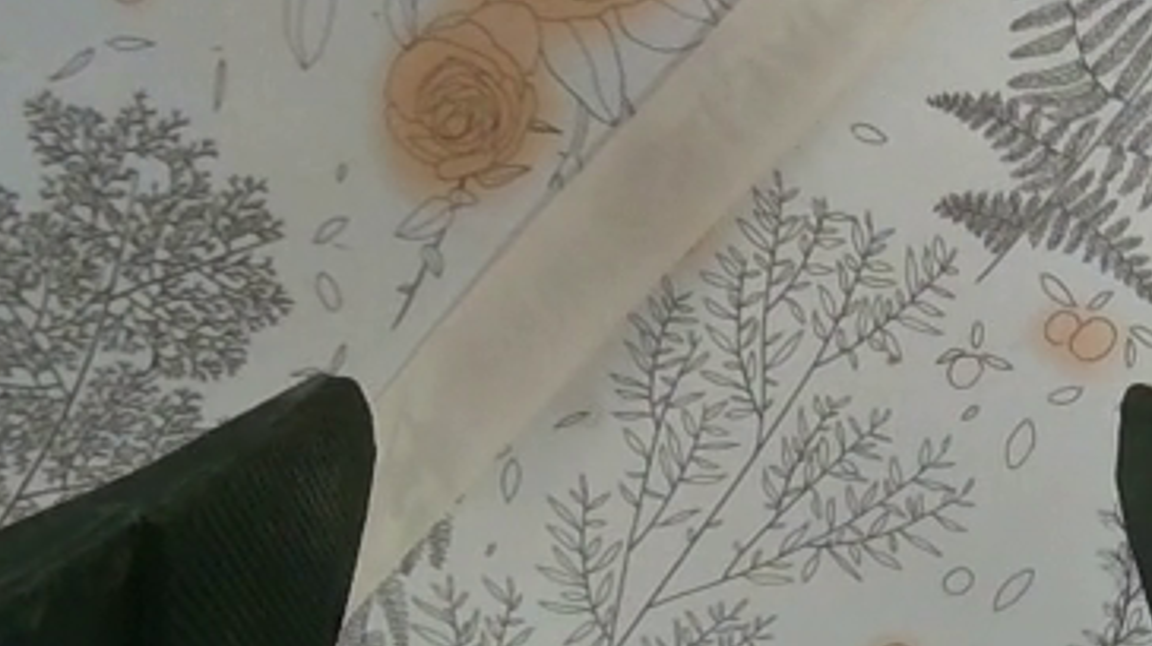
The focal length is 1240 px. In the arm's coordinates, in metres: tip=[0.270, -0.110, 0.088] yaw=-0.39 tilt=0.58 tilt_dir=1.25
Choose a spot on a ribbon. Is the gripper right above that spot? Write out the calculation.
Ribbon: pixel (742, 90)
Going straight down, the gripper lands at: (764, 227)
Error right in the picture: about -0.004 m
Error up in the picture: about 0.025 m
Picture right, in the arm's axes = (cos(yaw), sin(yaw)) = (cos(-0.39), sin(-0.39)) = (0.925, -0.380)
Picture up, in the arm's axes = (-sin(yaw), cos(yaw)) = (0.380, 0.925)
Move = error right * picture right + error up * picture up = -0.004 * (0.925, -0.380) + 0.025 * (0.380, 0.925) = (0.006, 0.025) m
Target = tip + move = (0.270, -0.110) + (0.006, 0.025) = (0.276, -0.085) m
Length of the move = sqrt(0.006^2 + 0.025^2) = 0.026 m
Lined up (within 0.02 m)? 0.026 >= 0.02, so no
